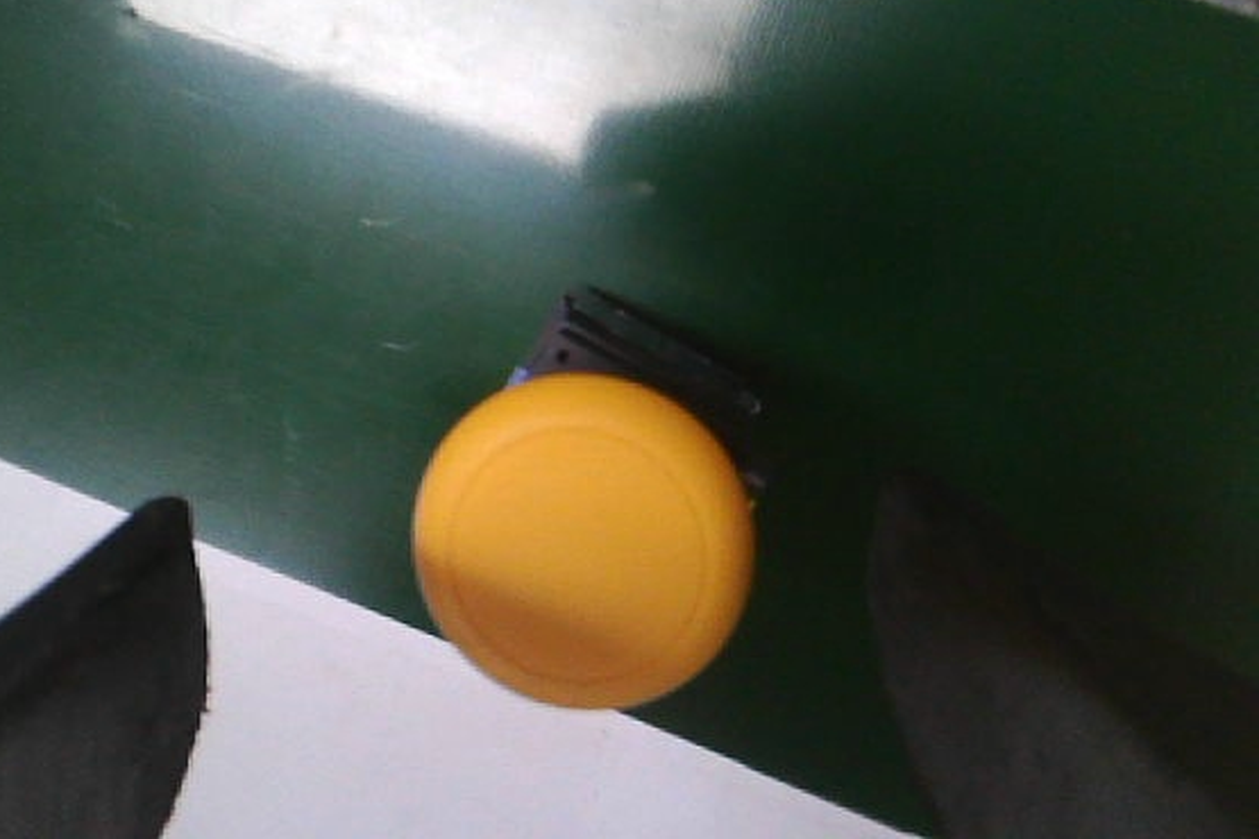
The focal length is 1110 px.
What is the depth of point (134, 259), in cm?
20.8
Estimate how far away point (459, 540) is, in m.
0.130
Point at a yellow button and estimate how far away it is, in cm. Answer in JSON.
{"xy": [581, 527], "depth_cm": 12.7}
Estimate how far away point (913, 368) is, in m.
0.189
